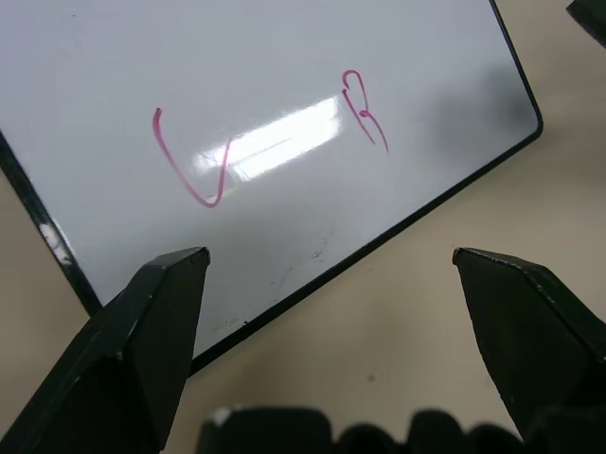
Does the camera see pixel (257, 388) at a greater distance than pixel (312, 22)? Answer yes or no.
No
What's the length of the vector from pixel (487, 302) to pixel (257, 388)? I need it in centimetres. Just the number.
8.7
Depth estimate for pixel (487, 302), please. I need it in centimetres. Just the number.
8.7
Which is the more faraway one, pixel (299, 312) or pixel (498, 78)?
pixel (498, 78)
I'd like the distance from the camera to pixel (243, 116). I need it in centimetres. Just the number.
15.7
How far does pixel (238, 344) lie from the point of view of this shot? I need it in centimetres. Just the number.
14.5
